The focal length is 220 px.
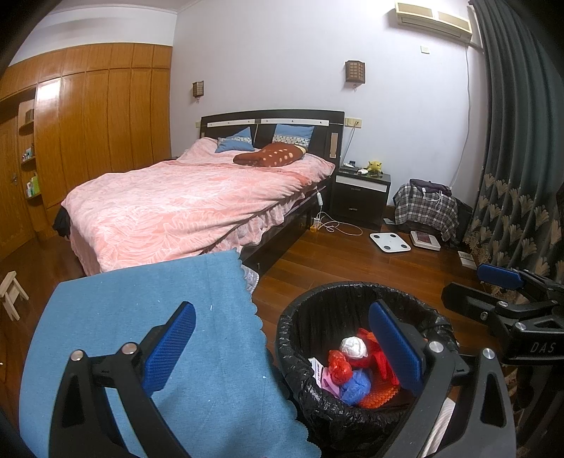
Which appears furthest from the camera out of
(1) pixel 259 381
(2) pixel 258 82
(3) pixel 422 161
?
(2) pixel 258 82

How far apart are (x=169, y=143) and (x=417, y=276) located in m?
3.831

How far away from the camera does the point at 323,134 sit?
193.4 centimetres

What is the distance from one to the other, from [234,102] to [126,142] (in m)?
1.704

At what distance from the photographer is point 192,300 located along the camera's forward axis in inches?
16.07

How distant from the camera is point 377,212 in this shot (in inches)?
68.53

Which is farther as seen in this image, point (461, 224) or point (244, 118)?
point (244, 118)

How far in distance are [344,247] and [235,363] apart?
1.395m

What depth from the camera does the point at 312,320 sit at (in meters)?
0.415

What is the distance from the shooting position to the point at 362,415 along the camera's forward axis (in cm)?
18.4

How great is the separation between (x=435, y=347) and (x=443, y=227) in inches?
81.11

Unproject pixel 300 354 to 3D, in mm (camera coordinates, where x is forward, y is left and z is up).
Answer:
(290, -28, -171)

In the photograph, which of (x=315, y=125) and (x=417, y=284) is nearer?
(x=417, y=284)

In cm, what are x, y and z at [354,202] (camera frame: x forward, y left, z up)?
(179.7, -62.7, 32.6)

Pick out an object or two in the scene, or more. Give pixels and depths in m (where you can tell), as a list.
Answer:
- blue cloth (169,317)
- black-lined trash bin (317,313): 0.422 m
- small stool (12,294)
- plaid-covered seat (424,209): 1.606 m
- pink cover (190,207): 0.818 m
- white scale (389,242): 1.621 m

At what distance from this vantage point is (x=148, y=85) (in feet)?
7.161

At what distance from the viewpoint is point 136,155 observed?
2549 millimetres

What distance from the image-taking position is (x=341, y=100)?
5.756 feet
